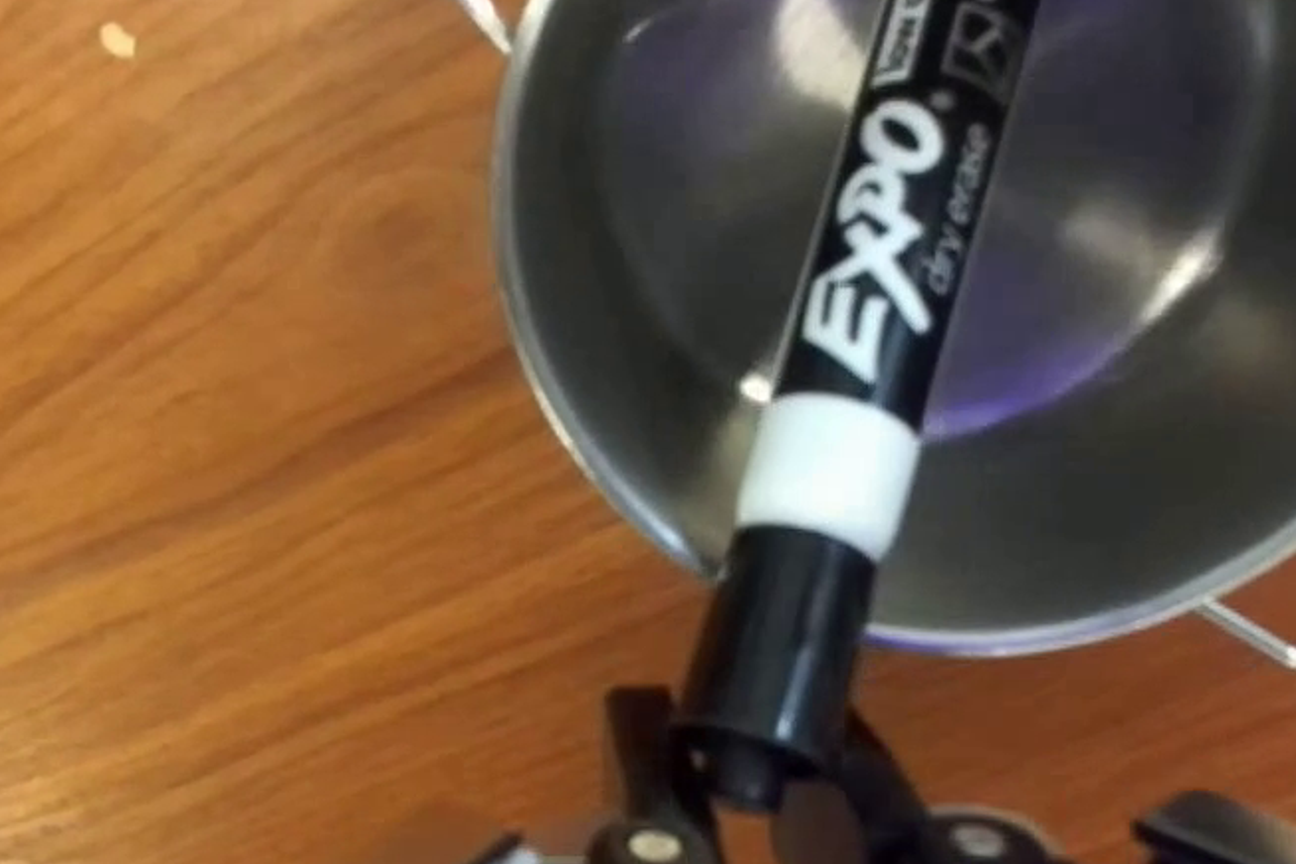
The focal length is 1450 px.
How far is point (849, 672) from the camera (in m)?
0.154
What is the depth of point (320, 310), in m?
0.233
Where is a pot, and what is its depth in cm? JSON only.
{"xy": [1265, 173], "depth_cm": 19.0}
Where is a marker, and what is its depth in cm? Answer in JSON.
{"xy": [835, 450], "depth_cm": 15.4}
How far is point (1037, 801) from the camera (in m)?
0.241
